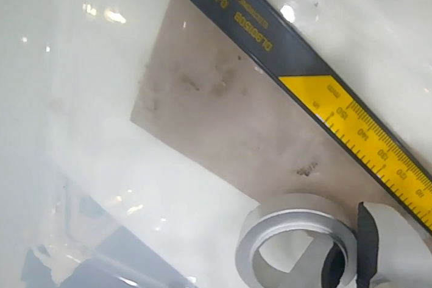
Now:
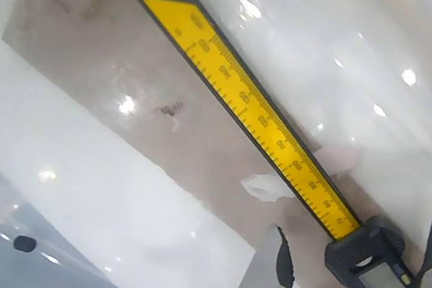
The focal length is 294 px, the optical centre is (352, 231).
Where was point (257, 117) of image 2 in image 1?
[396, 171]
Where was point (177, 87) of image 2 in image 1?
[311, 149]
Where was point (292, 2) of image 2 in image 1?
[430, 47]
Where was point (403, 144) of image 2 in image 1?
out of view
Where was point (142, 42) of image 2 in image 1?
[276, 111]
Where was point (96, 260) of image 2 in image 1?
out of view
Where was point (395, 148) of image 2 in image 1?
out of view
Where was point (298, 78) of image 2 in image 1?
out of view
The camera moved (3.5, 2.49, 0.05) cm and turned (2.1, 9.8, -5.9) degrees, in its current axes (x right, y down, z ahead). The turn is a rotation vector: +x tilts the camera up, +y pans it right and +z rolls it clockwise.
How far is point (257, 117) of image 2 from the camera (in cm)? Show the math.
Match in image 1: (396, 171)
Lens distortion: small
Without the rotation = (396, 171) rotated by (-2.1, -9.8, 5.9) degrees = (351, 185)
Disparity in x = 351 - 257 = 94 px
Pixels from centre = 351 - 352 = -1 px
Depth = (focal length · move right - pixels from centre · move ahead) / disparity = (294 · 3.5 - (-1) · 0.05) / 94 = (1029 - (-0.05)) / 94 = 1029.05 / 94 = 10.9 cm
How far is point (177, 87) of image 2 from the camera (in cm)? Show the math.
Match in image 1: (311, 149)
Lens distortion: too large to triangulate
Depth ≈ 10.7 cm
